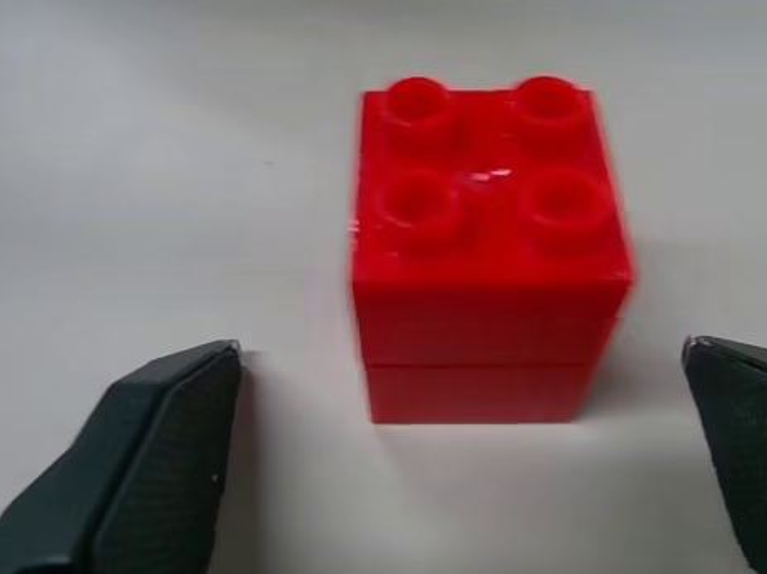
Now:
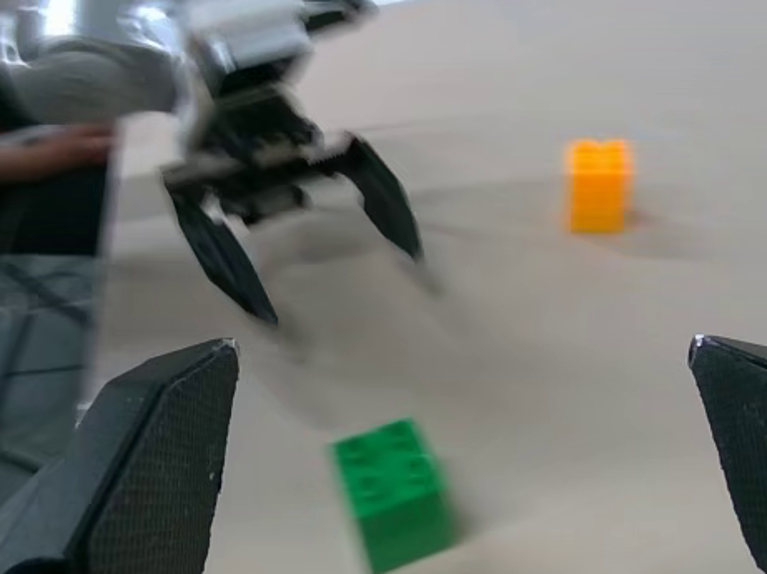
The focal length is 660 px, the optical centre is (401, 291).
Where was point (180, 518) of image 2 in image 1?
on the gripper
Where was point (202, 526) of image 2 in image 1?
on the gripper
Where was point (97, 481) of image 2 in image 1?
on the gripper
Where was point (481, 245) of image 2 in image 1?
out of view
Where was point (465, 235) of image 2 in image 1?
out of view
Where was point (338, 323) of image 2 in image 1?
out of view
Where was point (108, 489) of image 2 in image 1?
on the gripper
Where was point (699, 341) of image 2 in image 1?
on the gripper
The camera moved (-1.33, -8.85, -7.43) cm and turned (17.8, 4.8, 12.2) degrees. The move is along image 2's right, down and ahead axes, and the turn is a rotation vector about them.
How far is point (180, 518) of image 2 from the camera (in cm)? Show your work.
Same point in image 1: it moves with the camera, so can't triangulate
Depth ≈ 7.7 cm
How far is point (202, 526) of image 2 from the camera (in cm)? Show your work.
Same point in image 1: it moves with the camera, so can't triangulate
Depth ≈ 8.4 cm
